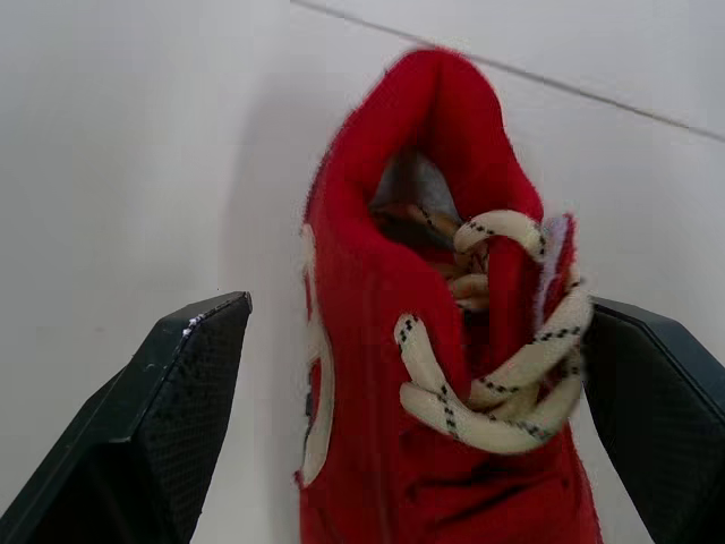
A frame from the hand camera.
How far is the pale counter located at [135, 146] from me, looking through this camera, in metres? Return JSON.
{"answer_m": 0.123}
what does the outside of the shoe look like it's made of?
Soft fabric, maybe felt or suede
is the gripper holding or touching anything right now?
The right jaw looks to be up against the laces of a red shoe, but the left jaw is clear of it, so it isn't gripped.
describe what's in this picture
A red shoe with cream, dark-flecked laces sits on a pale surface between two black gripper jaws.
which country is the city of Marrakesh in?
Morocco
